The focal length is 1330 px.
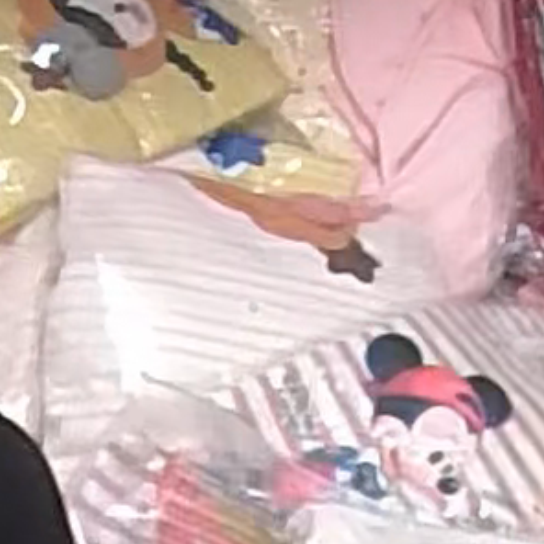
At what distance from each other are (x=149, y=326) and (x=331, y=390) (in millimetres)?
95

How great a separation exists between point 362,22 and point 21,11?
0.728 feet

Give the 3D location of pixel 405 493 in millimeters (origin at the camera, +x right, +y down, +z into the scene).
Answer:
(64, 105, 650)

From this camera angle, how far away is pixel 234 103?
2.762 ft

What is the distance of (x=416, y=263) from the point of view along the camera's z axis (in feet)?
2.45

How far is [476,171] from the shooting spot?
0.84 m

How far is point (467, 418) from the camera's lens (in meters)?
0.68

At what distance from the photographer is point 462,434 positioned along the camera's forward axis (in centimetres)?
67.0

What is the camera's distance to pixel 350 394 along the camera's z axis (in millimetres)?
667

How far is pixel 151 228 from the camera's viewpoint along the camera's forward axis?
2.314 feet

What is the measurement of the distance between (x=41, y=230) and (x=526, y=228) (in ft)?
0.97

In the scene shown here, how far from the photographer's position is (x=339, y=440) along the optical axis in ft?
2.15

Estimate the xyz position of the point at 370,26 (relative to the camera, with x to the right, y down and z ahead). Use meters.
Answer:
(0.065, -0.160, 0.859)

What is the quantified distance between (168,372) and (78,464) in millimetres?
60

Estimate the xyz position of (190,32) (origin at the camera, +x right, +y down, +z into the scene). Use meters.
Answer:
(-0.053, -0.156, 0.855)

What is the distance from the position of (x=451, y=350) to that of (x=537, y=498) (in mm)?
86

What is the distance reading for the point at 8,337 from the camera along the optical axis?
704mm
